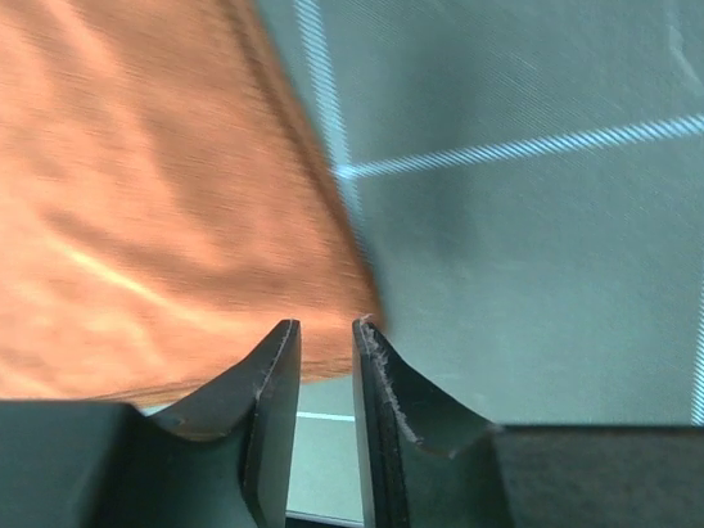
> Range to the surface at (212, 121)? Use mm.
Approximately 174 millimeters.
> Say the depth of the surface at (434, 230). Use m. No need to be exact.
That's 0.17 meters.
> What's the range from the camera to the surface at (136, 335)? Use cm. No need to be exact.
24 centimeters, roughly.
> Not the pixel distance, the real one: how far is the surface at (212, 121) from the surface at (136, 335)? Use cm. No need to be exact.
Somewhere around 12 centimeters.
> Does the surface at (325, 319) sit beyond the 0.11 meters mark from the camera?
yes
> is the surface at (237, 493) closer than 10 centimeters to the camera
yes
